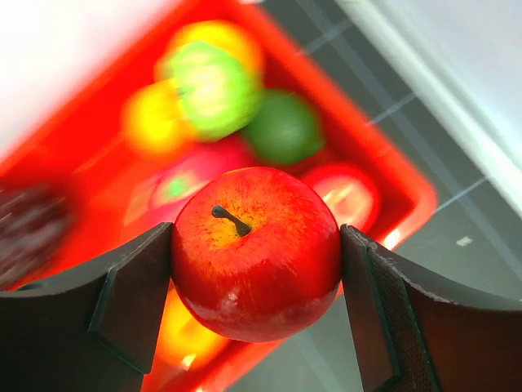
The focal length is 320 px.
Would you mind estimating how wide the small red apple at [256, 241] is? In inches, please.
2.7 inches.
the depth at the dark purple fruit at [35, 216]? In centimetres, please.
30.2 centimetres.
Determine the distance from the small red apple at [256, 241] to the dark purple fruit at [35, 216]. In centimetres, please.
28.4 centimetres.
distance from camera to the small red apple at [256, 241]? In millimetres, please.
117 millimetres.
